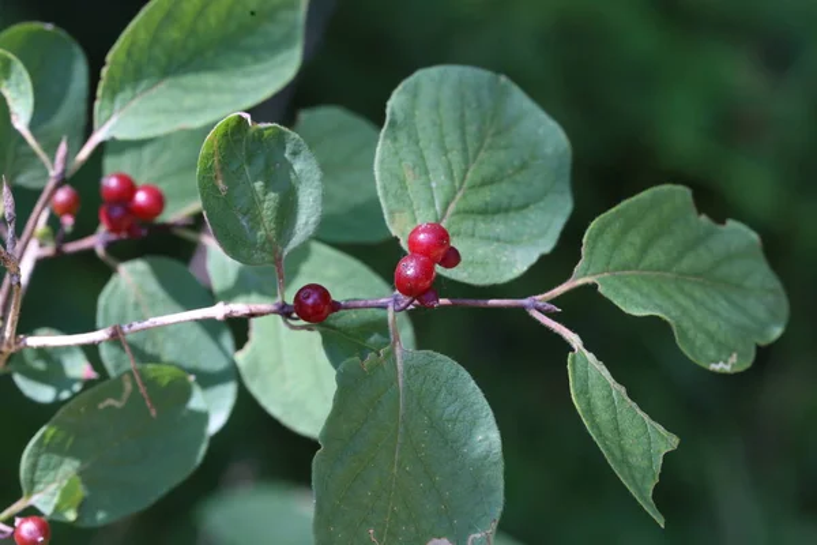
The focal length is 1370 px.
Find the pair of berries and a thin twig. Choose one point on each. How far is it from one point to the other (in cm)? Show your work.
Pair of berries: at (425, 262), depth: about 23.9 cm
Thin twig: at (252, 314), depth: about 23.5 cm
Gap across the image: about 3.1 cm
Depth gap = 23.9 - 23.5 = 0.4 cm
Straight-line distance = sqrt(gap across the image^2 + depth gap^2) = sqrt(3.1^2 + 0.4^2) = 3.1 cm
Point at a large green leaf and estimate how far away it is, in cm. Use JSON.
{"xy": [685, 275], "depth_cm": 27.0}
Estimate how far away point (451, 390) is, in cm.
23.4
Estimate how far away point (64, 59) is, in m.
0.291
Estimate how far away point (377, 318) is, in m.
0.249
